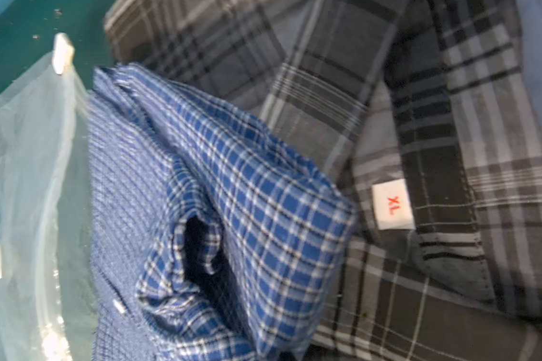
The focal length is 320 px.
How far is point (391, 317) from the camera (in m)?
0.138
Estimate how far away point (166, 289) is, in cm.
12.5
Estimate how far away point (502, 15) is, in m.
0.126
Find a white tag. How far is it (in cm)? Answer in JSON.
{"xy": [394, 217], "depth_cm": 14.9}
